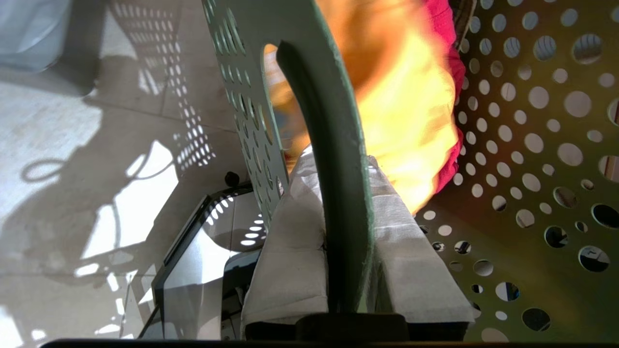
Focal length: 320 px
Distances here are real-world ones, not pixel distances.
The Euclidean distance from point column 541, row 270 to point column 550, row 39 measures 0.148 m.
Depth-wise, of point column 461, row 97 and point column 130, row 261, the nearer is point column 461, row 97.
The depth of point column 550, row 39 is 0.182 m.
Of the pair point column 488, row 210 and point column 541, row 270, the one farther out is point column 488, row 210.
